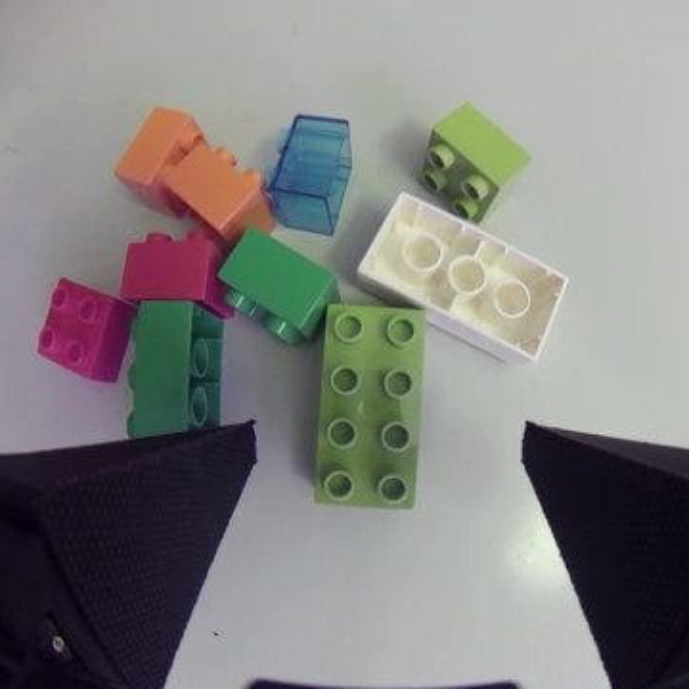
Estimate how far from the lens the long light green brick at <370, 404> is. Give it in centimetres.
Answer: approx. 13 cm
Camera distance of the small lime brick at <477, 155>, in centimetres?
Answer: approx. 14 cm
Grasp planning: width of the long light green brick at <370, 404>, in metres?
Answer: approx. 0.03 m
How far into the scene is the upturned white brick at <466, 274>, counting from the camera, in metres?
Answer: approx. 0.14 m
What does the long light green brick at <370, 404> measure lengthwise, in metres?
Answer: approx. 0.06 m
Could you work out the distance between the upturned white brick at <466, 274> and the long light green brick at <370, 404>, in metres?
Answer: approx. 0.05 m
